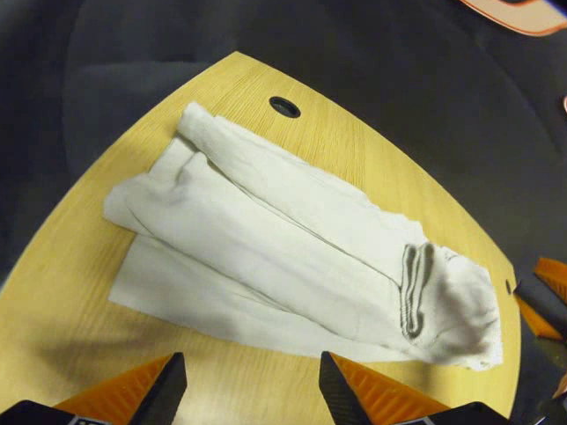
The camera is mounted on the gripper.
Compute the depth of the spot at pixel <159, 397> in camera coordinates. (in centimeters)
8.6
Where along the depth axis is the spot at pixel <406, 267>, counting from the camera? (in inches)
14.8
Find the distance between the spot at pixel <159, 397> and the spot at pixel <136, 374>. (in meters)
0.023
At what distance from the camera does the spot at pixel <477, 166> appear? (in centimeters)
56.5
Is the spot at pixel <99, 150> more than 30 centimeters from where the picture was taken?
yes
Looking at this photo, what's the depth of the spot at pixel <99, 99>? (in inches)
15.4
